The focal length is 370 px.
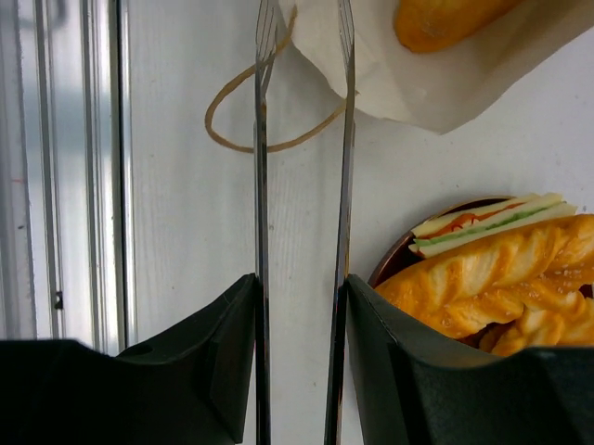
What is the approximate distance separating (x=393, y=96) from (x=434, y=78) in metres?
0.049

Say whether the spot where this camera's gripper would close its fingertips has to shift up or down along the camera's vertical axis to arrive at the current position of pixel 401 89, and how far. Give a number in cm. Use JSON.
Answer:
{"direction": "up", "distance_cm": 12.4}

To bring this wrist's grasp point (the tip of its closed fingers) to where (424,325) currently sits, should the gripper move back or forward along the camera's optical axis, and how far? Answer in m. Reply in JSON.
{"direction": "back", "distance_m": 0.056}

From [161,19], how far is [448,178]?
0.296 m

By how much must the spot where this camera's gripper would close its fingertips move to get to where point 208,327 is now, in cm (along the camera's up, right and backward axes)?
(-0.6, -2.2, 6.0)

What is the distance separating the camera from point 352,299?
12.9 centimetres

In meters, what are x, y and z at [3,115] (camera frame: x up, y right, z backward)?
(0.081, -0.217, -0.259)

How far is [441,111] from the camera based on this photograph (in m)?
0.267

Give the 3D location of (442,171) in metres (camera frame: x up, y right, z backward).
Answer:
(0.058, 0.139, -0.368)

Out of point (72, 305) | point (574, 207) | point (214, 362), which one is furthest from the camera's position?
point (574, 207)

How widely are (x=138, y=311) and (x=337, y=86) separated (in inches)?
9.49

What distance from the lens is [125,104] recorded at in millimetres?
283

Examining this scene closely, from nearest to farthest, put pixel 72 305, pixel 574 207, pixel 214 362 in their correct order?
pixel 214 362 < pixel 72 305 < pixel 574 207

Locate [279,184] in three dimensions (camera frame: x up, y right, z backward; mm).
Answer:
(39, -22, -325)

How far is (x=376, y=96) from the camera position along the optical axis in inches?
10.56

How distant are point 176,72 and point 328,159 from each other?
145mm

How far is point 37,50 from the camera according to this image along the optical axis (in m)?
0.261

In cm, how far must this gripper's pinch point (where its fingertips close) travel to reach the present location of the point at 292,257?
18.7

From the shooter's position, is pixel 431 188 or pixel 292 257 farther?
pixel 431 188

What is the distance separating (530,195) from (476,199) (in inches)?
2.38

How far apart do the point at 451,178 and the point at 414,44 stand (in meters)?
0.141

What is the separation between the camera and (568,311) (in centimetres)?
33.6

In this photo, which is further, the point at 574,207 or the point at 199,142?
the point at 574,207

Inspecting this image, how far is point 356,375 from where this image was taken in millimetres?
121

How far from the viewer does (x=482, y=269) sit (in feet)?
0.910

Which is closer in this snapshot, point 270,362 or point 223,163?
point 223,163

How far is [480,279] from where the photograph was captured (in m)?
0.279
